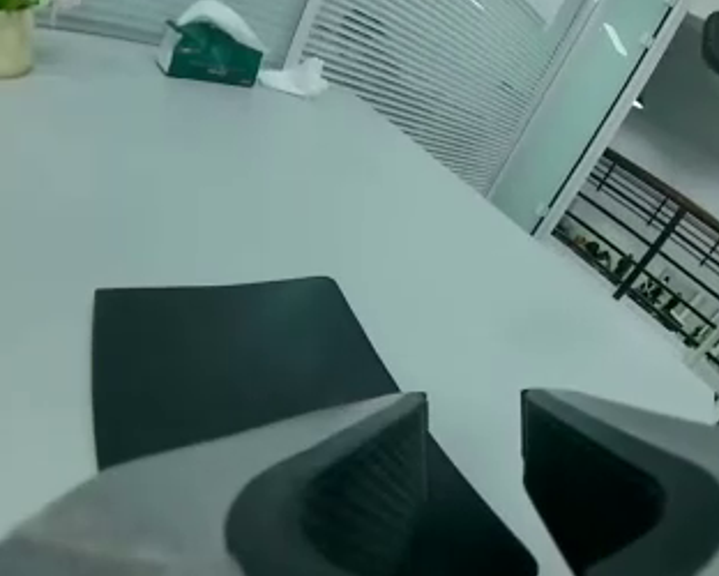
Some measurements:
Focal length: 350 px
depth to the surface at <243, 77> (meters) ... 0.536
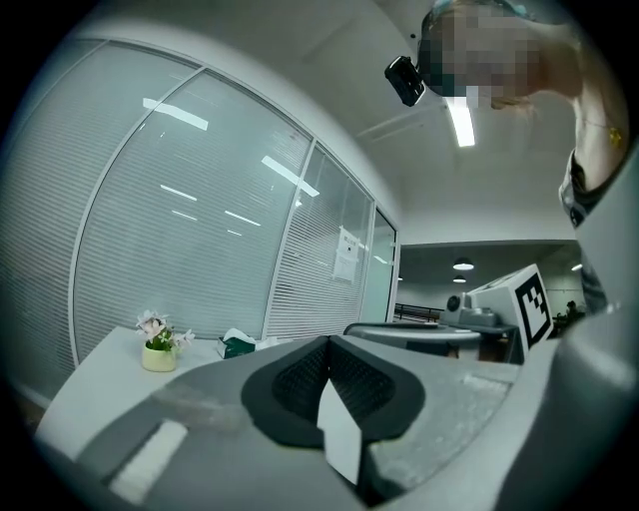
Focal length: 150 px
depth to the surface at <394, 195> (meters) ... 2.336
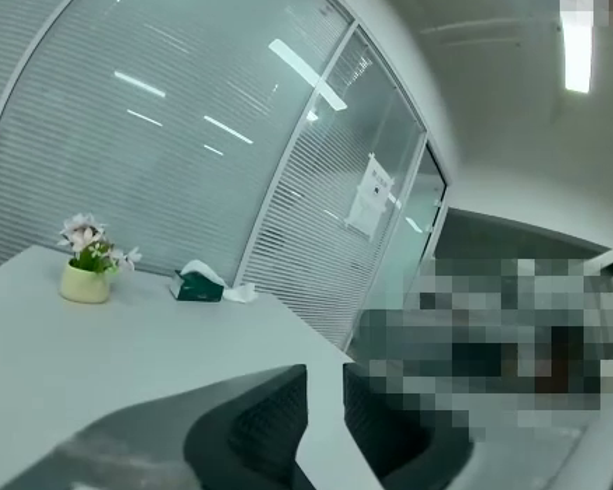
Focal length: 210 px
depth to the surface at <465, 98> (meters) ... 1.922
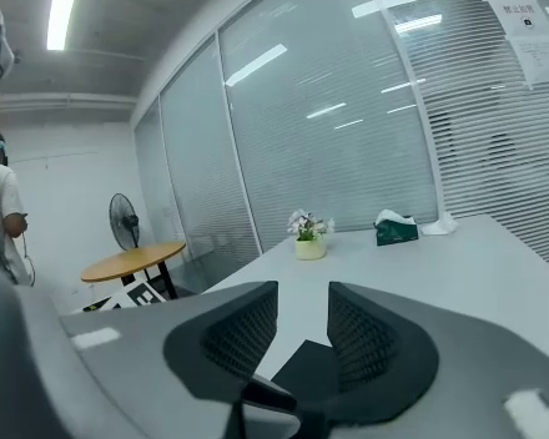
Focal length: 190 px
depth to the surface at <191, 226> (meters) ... 1.830
